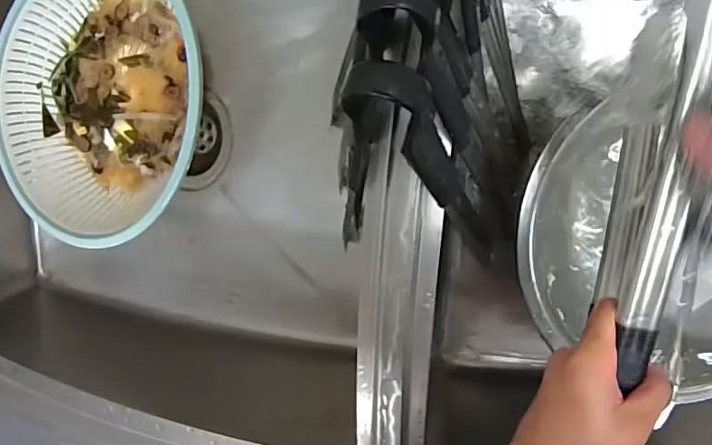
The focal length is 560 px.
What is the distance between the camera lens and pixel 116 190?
608 millimetres

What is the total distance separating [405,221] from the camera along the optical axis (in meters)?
0.353

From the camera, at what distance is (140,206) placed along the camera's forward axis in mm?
584

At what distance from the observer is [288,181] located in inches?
23.32

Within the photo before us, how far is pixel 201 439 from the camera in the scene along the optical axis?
430mm

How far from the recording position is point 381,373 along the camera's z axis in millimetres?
379
